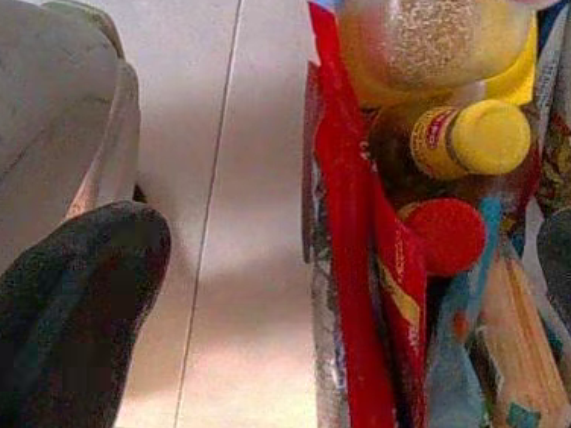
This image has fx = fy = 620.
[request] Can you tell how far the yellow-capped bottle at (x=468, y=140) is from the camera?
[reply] around 23.5 cm
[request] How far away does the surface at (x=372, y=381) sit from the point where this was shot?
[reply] around 25.4 cm
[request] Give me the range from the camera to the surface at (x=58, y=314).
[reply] around 6.9 cm
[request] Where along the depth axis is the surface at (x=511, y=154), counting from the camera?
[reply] around 23.4 cm
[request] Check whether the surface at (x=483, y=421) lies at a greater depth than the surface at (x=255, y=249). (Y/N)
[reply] N
